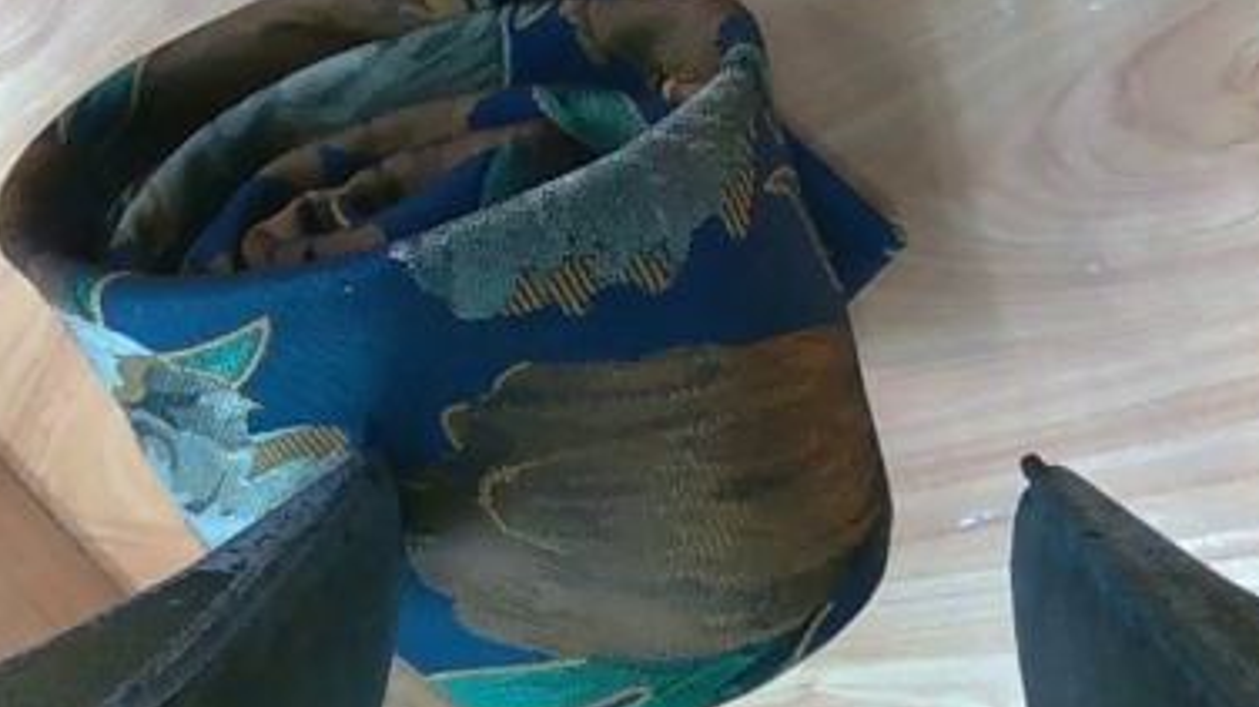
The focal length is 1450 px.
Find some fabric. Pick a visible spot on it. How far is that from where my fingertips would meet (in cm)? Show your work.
Where the fingertips would meet: at (705, 489), depth ≈ 14.9 cm
Fabric: at (530, 212), depth ≈ 13.1 cm
Ahead = object depth − fingertip depth = 13.1 − 14.9 = -1.8 cm
Right of the fingertips ≈ -1.6 cm
Down from the fingertips ≈ -2.7 cm
Distance = √(ahead² + right² + down²) = √((-1.8)² + (-1.6)² + (-2.7)²) = 3.6 cm
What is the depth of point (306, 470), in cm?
14.4
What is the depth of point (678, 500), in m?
0.144
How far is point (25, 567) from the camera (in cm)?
30.4
